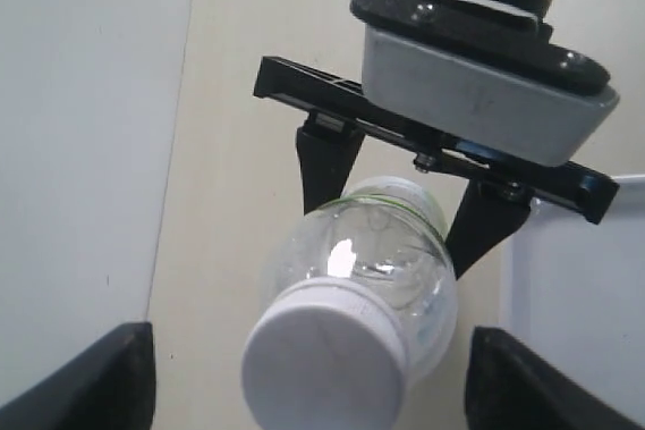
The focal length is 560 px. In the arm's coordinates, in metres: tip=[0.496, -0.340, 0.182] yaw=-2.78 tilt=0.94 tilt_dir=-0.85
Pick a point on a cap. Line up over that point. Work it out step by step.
Cap: at (324, 385)
Going straight down, the gripper lands at: (318, 366)
Offset right in the picture ≈ 0.002 m
Offset up in the picture ≈ -0.004 m
Picture right, in the arm's axes = (cos(yaw), sin(yaw)) = (cos(-2.78), sin(-2.78)) = (-0.935, -0.354)
Picture up, in the arm's axes = (-sin(yaw), cos(yaw)) = (0.354, -0.935)
Move = offset right · picture right + offset up · picture up = 0.002 · (-0.935, -0.354) + (-0.004) · (0.354, -0.935) = (-0.003, 0.003) m
Target = tip + move = (0.496, -0.340) + (-0.003, 0.003) = (0.493, -0.337) m
Distance to move = √((-0.003)² + 0.003²) = 0.004 m
Lined up before the move (within 0.02 m)? 0.004 < 0.02, so yes
